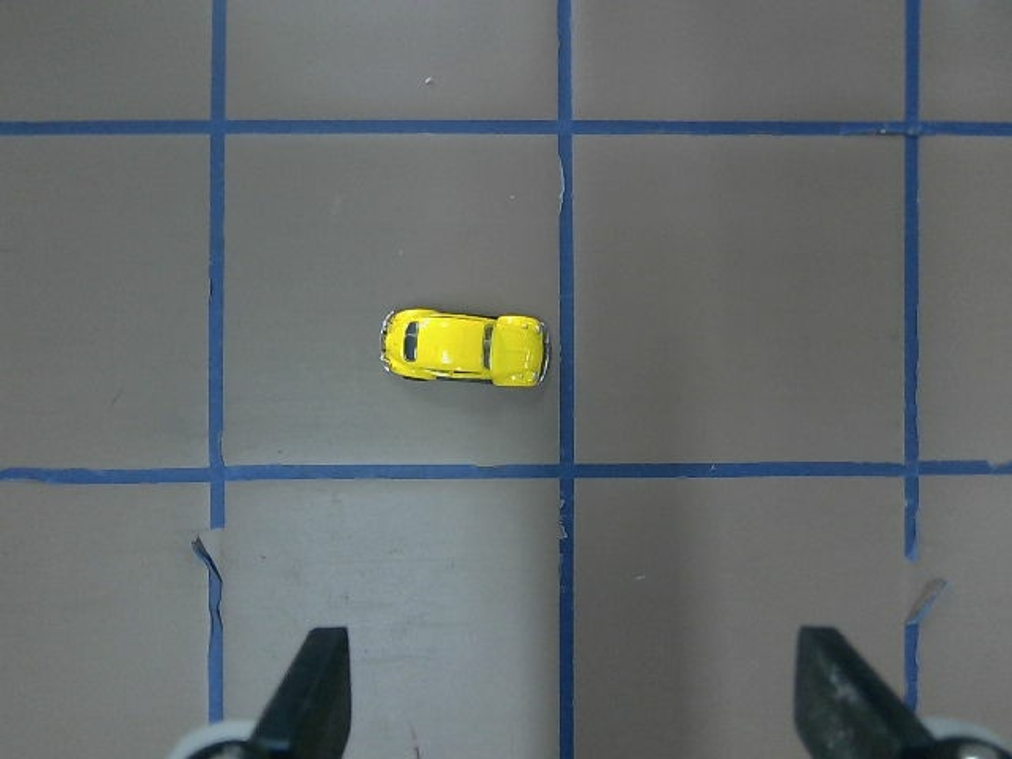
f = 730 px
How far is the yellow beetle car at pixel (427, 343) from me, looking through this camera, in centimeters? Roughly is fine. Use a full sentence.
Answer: Seen from the camera, the yellow beetle car at pixel (427, 343) lies at a depth of 48 centimeters.
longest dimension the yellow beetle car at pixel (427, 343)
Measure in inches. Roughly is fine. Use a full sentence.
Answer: Lengthwise, the yellow beetle car at pixel (427, 343) comes in at around 4 inches.
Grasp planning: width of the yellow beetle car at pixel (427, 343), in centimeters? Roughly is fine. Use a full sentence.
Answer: The span of the yellow beetle car at pixel (427, 343) from edge to edge is 4 centimeters.
